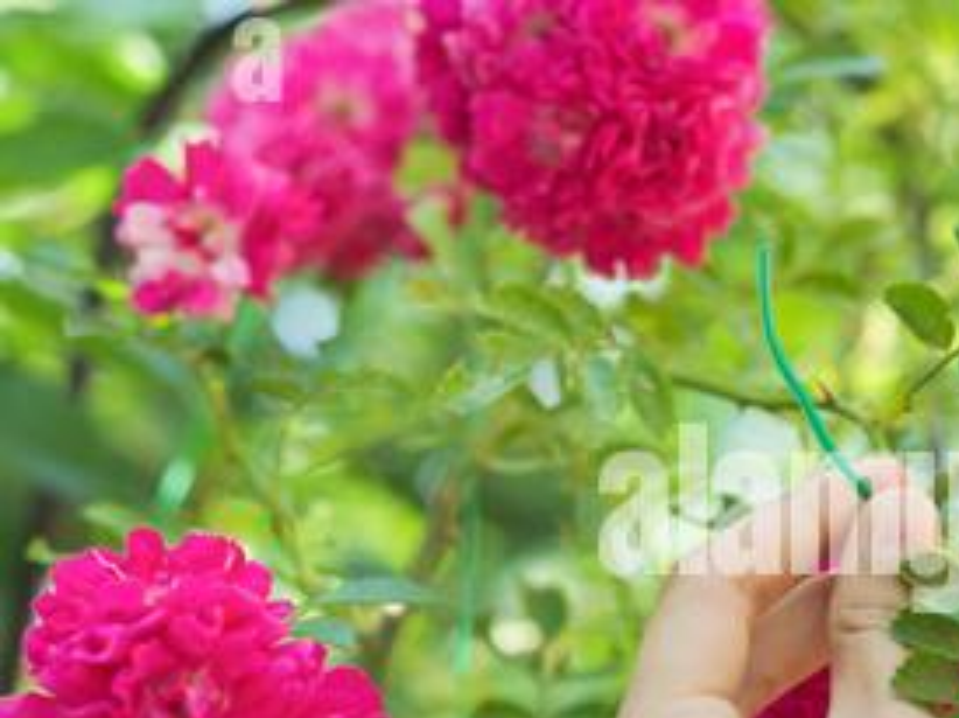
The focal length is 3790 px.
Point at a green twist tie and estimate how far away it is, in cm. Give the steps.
Location: (799, 383)
Edges: (761, 246), (866, 499)
Span in pixels = √((866 − 761)² + (499 − 246)²) = 274 px
True span ≈ 5.9 cm
Distance = focal length × true span / span in pixels = 3790 × 5.9 / 274 = 81.6 cm
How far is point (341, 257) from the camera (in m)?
1.192
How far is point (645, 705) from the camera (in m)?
0.769
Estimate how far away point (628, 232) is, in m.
1.028
